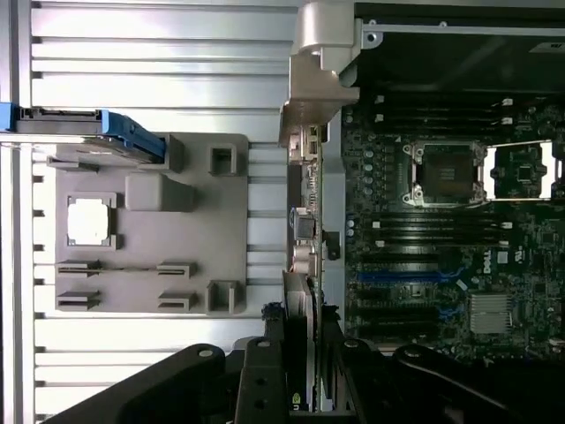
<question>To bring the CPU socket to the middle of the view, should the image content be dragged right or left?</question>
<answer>left</answer>
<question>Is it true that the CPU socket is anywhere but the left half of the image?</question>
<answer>yes</answer>
